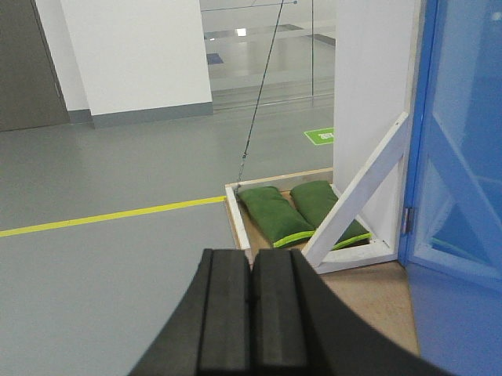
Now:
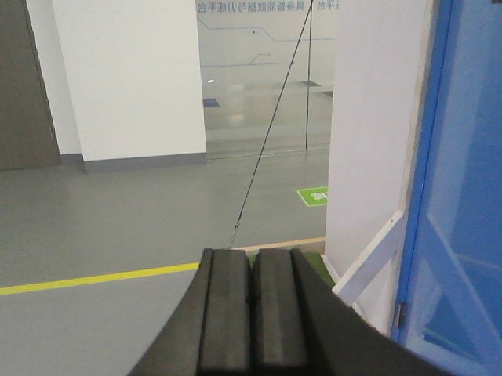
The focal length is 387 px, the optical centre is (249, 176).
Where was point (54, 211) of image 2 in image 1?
[66, 162]
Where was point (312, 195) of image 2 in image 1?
[319, 135]
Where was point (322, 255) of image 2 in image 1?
[331, 184]
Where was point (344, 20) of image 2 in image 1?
out of view
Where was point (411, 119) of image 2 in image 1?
[414, 12]
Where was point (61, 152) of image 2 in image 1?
[69, 108]
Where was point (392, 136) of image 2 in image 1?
[396, 37]
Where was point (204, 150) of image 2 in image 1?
[210, 99]
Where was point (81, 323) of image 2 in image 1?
[100, 252]
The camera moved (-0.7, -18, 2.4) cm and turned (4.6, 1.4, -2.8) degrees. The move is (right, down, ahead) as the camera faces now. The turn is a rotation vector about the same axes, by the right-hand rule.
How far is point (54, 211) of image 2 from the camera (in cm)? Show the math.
Match in image 1: (66, 162)
Lens distortion: small
With the camera's turn undone = (66, 162) rotated by (-4.6, -1.4, 2.8) degrees = (55, 184)
Disparity in y = 184 - 211 = -27 px
Pixels from centre = 184 - 176 = 8 px
Depth = (focal length · move down - pixels from centre · move ahead) / disparity = (387 · (-18) - 8 · 2.4) / (-27) = (-6966 - 19.2) / (-27) = -6985.2 / (-27) = 258.7 cm
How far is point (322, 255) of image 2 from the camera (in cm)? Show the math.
Match in image 1: (331, 184)
Lens distortion: small
With the camera's turn undone = (331, 184) rotated by (-4.6, -1.4, 2.8) degrees = (320, 219)
Disparity in y = 219 - 255 = -36 px
Pixels from centre = 219 - 176 = 43 px
Depth = (focal length · move down - pixels from centre · move ahead) / disparity = (387 · (-18) - 43 · 2.4) / (-36) = (-6966 - 103.2) / (-36) = -7069.2 / (-36) = 196.4 cm
